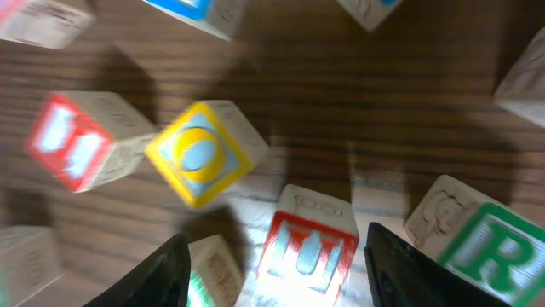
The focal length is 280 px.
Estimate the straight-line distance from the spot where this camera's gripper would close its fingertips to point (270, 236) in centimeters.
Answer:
0.6

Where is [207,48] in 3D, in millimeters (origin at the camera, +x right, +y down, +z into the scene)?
(-27, -45, 120)

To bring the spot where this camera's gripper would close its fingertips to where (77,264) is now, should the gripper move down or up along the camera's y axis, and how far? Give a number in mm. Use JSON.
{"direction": "down", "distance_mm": 29}

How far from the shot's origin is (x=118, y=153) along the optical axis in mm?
111

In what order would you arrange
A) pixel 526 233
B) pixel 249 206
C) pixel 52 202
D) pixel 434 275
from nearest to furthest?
pixel 434 275, pixel 526 233, pixel 249 206, pixel 52 202

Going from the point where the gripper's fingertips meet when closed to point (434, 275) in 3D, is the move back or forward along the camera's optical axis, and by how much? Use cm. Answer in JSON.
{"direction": "back", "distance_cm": 3.4}

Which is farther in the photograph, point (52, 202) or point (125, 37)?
point (52, 202)

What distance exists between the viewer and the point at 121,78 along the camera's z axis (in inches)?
5.11

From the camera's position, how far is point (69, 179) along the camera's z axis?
0.11 metres

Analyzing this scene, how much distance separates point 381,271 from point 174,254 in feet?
0.21

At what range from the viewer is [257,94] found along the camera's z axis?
119 millimetres

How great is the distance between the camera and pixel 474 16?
3.93 inches

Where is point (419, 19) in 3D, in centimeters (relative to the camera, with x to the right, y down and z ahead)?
(5.6, -5.0, 10.3)

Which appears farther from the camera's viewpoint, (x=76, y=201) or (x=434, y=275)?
(x=76, y=201)

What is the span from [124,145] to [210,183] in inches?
1.63

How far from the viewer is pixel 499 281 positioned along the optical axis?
8.6cm

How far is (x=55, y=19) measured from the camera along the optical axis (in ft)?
0.38

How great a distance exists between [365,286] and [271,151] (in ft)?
0.25

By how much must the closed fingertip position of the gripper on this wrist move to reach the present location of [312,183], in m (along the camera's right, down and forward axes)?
(0.019, -0.021, 0.027)

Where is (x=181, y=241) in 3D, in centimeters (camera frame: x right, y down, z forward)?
(-3.0, 3.0, 9.3)

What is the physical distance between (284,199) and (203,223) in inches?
2.04

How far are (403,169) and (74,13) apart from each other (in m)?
0.15

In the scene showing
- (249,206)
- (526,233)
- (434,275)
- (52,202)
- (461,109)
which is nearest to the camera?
(434,275)

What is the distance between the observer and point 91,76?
13.3cm

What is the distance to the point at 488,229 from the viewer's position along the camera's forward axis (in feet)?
0.27

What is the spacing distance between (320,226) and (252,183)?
0.143 feet

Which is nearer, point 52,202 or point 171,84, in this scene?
point 171,84
